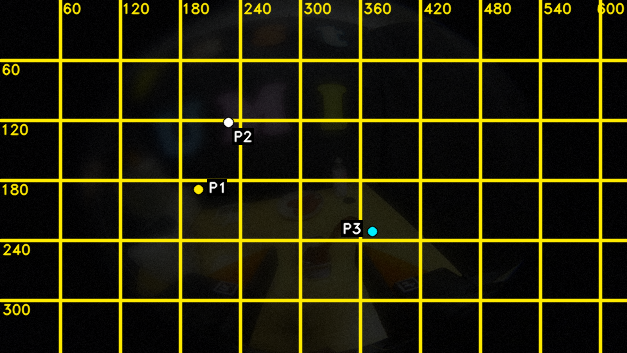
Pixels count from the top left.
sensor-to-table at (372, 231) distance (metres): 0.466
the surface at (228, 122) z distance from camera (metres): 0.640
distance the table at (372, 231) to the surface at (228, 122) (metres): 0.827
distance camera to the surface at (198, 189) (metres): 0.712
